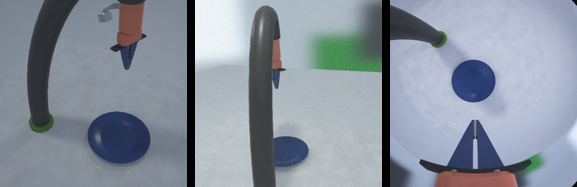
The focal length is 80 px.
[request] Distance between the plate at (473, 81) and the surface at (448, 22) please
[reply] 13.7 inches
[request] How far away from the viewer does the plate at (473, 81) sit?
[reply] 16.1 inches
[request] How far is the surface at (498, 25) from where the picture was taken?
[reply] 12.3 inches
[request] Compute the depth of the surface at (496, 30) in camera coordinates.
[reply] 12.7 inches
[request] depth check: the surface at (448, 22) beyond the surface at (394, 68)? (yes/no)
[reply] no
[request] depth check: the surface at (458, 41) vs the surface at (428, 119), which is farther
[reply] the surface at (428, 119)
